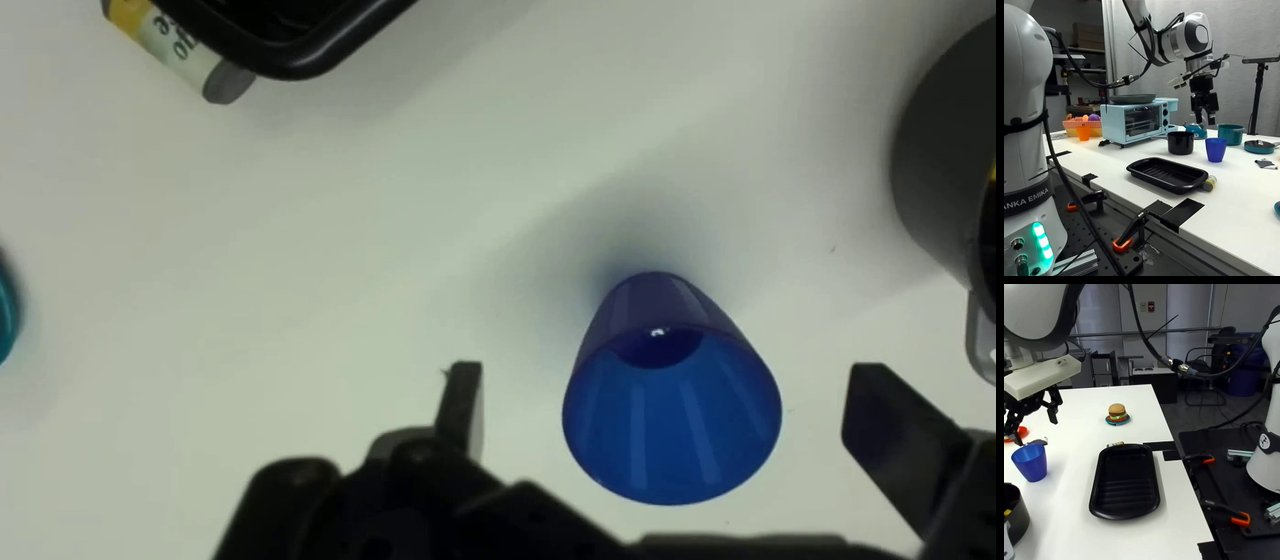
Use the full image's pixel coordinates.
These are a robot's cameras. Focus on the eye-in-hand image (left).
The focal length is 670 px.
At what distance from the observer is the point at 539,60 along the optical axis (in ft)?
0.91

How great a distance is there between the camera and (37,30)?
0.30m

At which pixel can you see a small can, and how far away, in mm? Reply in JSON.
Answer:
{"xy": [175, 45], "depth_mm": 264}

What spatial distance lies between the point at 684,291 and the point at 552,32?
0.387 ft

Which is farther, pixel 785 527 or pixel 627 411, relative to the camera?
pixel 785 527

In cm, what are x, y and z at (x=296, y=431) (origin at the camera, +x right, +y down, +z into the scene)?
(-11.2, 8.5, 38.0)

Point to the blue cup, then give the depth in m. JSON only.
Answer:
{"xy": [669, 407], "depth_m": 0.286}

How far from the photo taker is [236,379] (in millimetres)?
368

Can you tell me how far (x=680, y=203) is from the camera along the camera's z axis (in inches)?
11.68

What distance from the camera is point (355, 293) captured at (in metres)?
0.34

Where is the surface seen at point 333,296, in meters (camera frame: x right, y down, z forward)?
(-0.081, 0.008, 0.338)

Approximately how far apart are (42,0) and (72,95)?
1.52 inches

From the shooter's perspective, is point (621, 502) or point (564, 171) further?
point (621, 502)

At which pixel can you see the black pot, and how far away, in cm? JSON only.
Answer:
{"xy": [943, 150], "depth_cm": 23.6}

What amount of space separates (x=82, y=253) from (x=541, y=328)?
23.0 cm

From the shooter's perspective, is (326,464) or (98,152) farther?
(98,152)

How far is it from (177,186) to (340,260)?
81 mm

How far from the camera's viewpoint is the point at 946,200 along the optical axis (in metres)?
0.23

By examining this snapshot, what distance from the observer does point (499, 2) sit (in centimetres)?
27.0

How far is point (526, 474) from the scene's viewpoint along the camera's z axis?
1.233 feet
